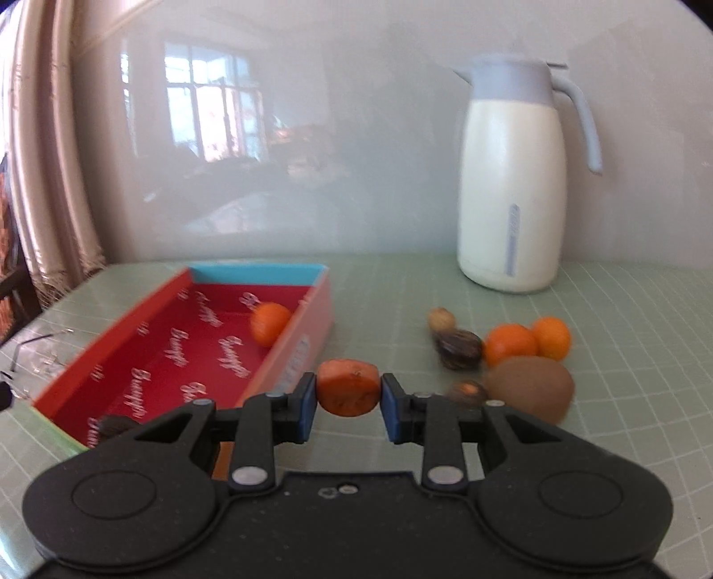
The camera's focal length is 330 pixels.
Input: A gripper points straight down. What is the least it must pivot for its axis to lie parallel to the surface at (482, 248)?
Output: About 1 degree.
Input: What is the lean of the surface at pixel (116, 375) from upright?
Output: About 3 degrees.
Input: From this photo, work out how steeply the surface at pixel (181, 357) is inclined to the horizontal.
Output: About 1 degree.
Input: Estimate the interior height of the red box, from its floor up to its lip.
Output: About 5.4 centimeters.
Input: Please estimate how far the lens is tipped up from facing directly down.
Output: About 62 degrees.
